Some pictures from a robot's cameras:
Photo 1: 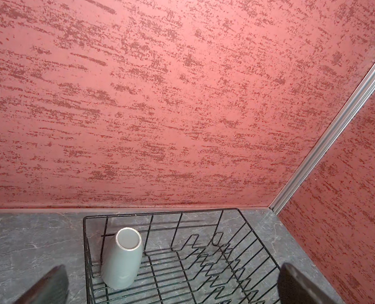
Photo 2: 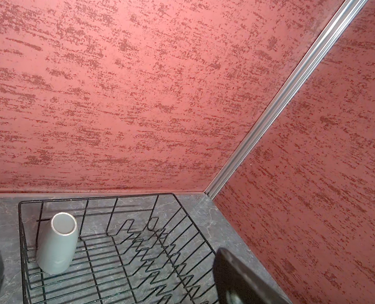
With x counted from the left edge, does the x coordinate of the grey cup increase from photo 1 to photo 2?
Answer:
no
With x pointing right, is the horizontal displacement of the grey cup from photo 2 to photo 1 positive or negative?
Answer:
positive
